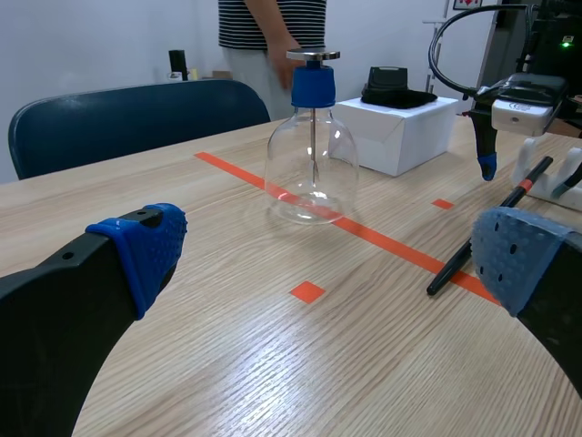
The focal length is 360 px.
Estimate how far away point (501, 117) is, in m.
0.29
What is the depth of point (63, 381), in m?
0.07
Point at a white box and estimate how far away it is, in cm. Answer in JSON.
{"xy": [396, 140], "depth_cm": 43.7}
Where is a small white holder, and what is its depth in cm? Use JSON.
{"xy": [542, 188], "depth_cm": 40.6}
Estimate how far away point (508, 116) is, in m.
0.28
